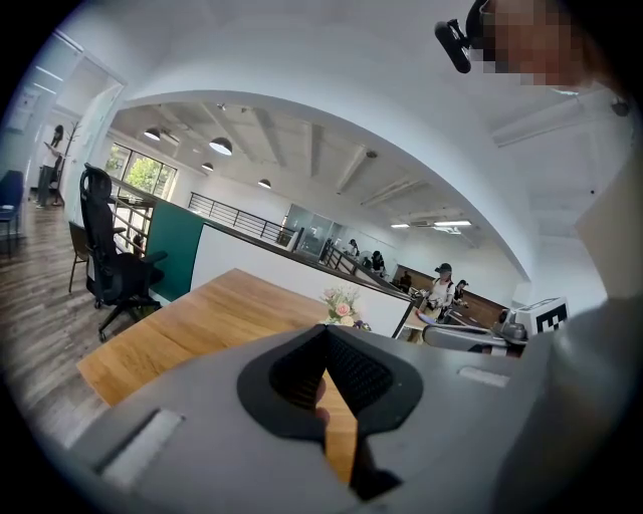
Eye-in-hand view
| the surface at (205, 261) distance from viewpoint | 957mm |
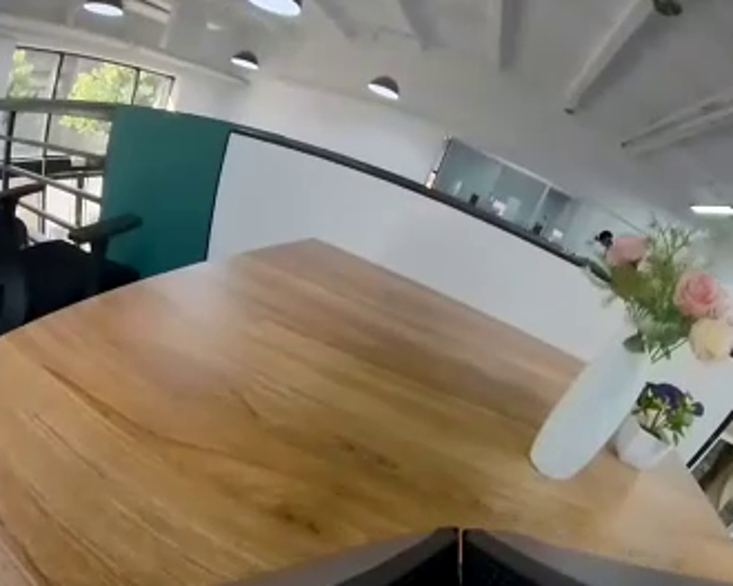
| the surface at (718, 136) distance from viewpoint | 2657mm |
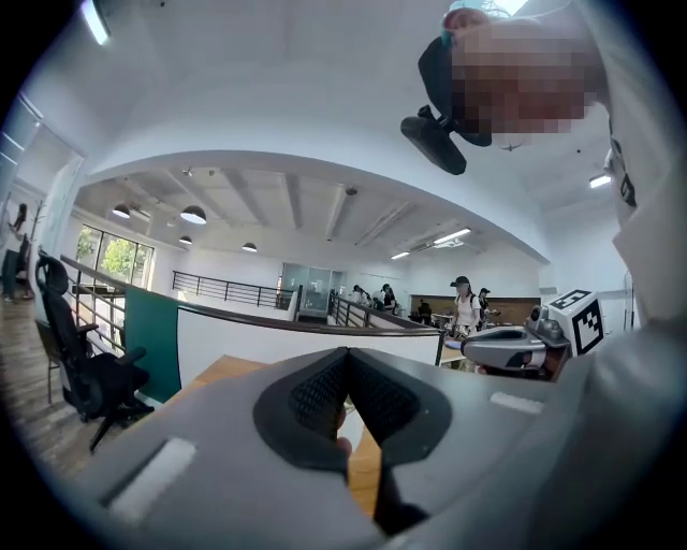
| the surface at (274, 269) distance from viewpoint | 5382mm |
